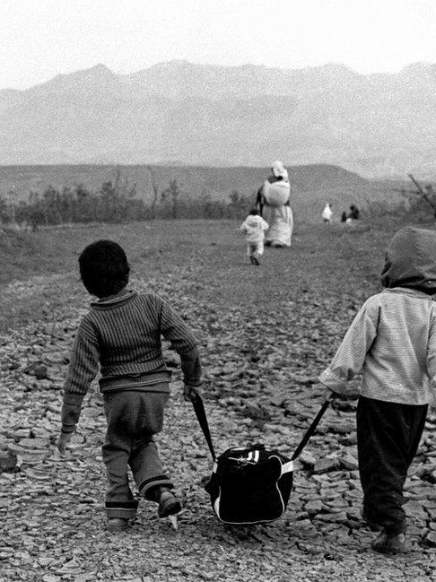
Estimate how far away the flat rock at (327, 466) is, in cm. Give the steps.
Opposite edges: (313, 468), (339, 462)
Real size: about 21.5 cm
Size in the image = sqrt((339 - 313)^2 + (468 - 462)^2) = 27 px
Focal length: about 880 px
Distance = focal length * real size / size in the image = 880 * 21.5 / 27 = 700.7 cm
